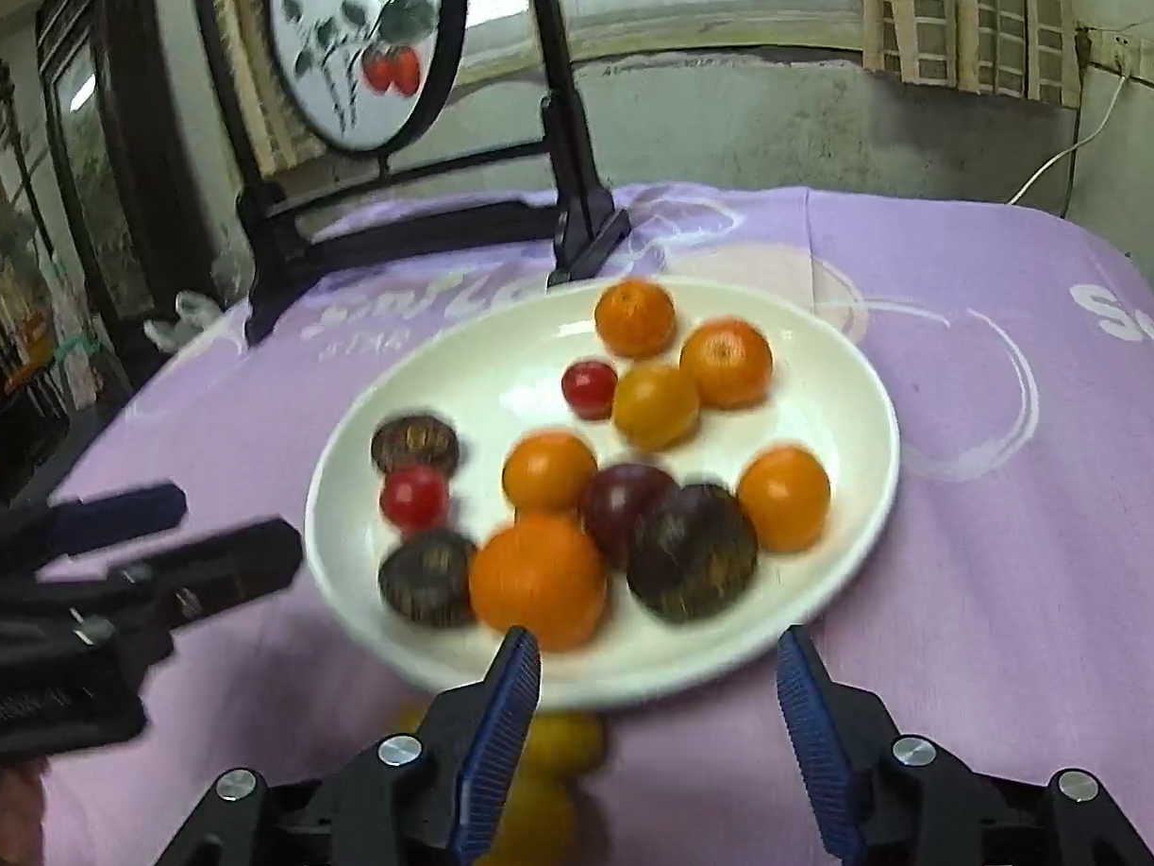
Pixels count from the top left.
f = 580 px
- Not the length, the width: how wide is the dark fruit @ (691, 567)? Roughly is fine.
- Around 4 centimeters.
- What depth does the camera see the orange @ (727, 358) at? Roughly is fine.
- Around 26 centimeters.
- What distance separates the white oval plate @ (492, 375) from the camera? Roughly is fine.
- Around 31 centimeters.
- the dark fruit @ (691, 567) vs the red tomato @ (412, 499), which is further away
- The red tomato.
